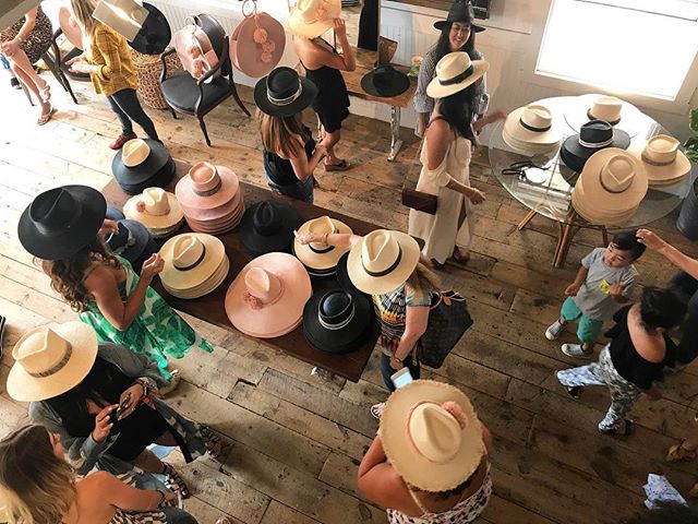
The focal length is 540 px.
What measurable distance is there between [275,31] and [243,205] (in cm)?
172

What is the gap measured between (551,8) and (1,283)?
447cm

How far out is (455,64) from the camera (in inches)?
115

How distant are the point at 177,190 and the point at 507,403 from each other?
7.74ft

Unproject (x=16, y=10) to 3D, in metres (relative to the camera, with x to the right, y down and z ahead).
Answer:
(-0.66, -0.50, 1.08)

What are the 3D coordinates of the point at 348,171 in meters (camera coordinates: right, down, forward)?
(0.00, -0.77, 4.68)

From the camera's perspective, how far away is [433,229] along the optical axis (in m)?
3.51

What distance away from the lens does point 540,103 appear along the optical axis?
3.48 m

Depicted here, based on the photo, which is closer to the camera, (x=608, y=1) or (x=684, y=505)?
(x=684, y=505)

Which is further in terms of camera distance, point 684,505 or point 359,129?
point 359,129

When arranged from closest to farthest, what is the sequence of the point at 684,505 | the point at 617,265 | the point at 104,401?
1. the point at 684,505
2. the point at 104,401
3. the point at 617,265

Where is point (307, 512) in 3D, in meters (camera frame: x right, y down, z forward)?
(-0.23, 1.40, 3.04)

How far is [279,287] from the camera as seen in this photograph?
280 centimetres

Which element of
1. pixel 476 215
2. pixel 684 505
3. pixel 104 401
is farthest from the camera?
pixel 476 215

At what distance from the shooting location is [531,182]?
3.25m

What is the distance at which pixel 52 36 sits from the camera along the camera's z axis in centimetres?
486

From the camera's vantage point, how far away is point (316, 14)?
3.51m

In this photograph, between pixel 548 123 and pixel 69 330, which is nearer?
pixel 69 330

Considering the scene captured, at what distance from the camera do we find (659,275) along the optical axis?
3.84 m

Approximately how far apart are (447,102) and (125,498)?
2.39 meters

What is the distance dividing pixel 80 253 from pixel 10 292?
7.34 feet

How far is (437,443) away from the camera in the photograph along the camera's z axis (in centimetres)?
190

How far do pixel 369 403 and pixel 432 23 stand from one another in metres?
2.73
